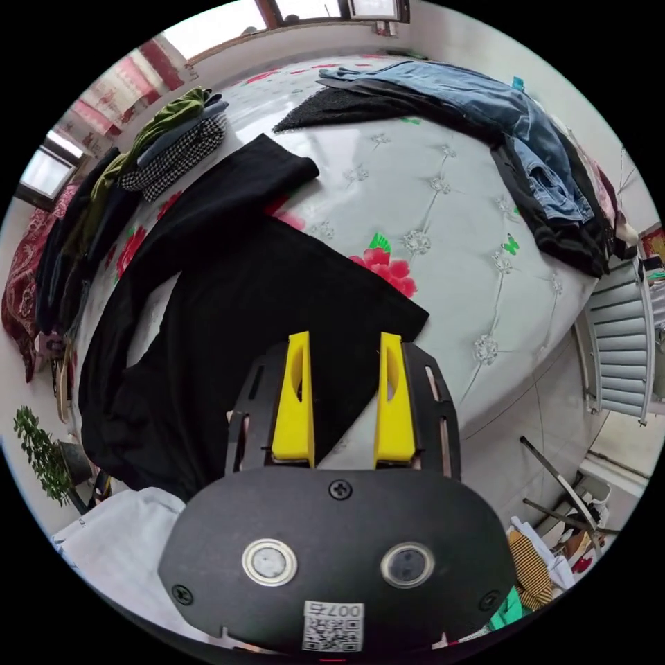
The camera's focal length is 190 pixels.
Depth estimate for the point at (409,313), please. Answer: About 18.4 cm
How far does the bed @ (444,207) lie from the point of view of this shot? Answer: About 19.2 cm
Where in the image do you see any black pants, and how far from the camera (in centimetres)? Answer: (228,291), 21.1 cm
